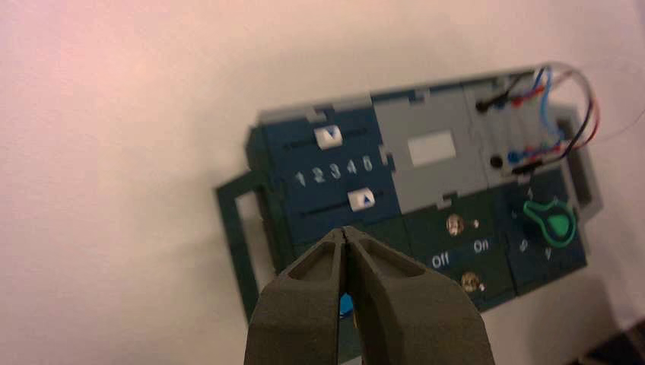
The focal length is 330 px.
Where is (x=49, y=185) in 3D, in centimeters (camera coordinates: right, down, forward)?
(-24.1, 0.0, 28.9)

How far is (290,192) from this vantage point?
26.2cm

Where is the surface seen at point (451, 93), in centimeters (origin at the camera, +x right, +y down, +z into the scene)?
(12.5, -8.8, 31.7)

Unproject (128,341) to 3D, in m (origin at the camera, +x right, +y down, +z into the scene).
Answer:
(-0.174, 0.142, 0.294)

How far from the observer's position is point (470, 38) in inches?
17.37

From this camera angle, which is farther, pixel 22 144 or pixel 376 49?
pixel 376 49

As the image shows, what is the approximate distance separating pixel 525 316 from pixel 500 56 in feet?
1.15

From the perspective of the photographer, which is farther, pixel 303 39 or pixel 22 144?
pixel 303 39

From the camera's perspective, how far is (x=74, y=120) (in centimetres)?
30.0

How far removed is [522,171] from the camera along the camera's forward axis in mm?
328

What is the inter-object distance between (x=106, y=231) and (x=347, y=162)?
0.746 ft

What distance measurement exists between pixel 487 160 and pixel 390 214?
0.12 metres

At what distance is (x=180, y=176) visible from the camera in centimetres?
32.1

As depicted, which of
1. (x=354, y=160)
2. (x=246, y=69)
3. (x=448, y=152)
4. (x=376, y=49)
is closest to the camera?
(x=354, y=160)

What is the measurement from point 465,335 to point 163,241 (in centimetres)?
30.2

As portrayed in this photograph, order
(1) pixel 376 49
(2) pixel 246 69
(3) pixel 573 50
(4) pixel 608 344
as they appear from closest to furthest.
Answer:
1. (2) pixel 246 69
2. (1) pixel 376 49
3. (4) pixel 608 344
4. (3) pixel 573 50

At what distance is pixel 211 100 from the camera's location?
33.6cm

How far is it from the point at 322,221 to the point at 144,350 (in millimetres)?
204

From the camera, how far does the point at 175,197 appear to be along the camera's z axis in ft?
1.04

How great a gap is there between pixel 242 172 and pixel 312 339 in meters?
0.28

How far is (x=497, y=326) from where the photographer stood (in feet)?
1.33

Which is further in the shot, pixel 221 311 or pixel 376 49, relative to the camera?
pixel 376 49

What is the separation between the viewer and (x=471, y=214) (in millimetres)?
310
